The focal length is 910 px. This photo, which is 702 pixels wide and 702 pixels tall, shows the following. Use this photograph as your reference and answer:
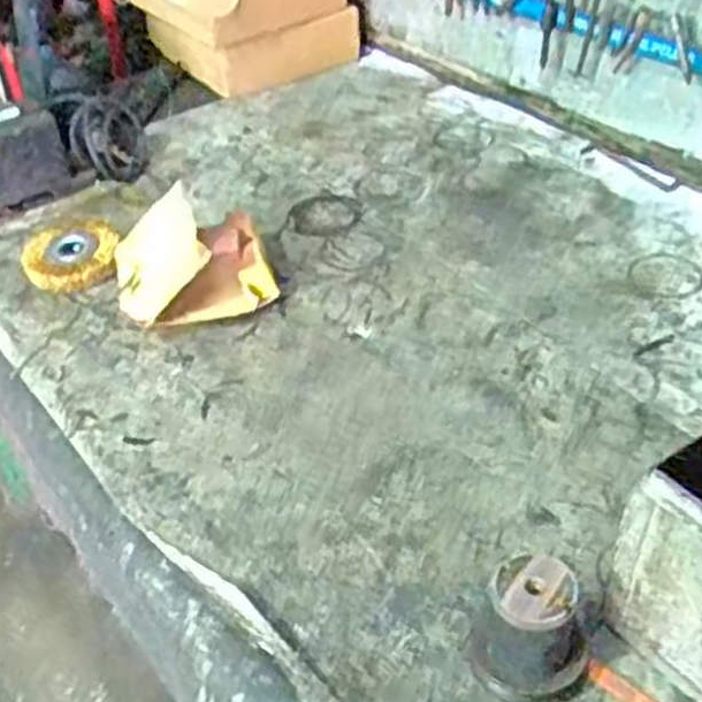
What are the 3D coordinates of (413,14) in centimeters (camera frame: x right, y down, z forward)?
(8.2, -44.2, 124.6)

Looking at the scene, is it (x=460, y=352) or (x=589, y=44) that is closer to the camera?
(x=460, y=352)

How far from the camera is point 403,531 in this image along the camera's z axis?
0.671 meters

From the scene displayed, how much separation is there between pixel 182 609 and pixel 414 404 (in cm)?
26.4

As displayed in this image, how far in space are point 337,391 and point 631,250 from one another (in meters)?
0.347

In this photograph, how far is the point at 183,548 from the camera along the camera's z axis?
67.0 cm

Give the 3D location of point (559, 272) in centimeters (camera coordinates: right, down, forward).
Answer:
(20.3, -7.6, 90.8)

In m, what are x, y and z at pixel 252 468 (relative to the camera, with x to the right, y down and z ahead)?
(-0.079, 0.095, 0.725)

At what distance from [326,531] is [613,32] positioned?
2.086 ft

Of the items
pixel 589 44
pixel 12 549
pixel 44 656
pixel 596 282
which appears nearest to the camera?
pixel 596 282

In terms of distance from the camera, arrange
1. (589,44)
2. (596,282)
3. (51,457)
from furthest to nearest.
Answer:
(589,44) → (596,282) → (51,457)

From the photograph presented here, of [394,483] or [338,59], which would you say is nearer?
[394,483]

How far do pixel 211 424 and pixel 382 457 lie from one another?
150mm

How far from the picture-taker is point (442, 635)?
1.974ft

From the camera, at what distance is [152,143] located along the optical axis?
1.121m

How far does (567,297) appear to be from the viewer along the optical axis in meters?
0.878

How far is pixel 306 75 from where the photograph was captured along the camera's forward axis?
129.2 cm

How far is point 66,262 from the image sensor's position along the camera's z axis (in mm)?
940

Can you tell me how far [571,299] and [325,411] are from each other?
0.268m

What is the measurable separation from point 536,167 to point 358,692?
2.259ft

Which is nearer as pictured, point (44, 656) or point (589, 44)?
point (589, 44)

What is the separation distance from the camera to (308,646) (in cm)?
59.7

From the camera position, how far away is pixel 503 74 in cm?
116.4
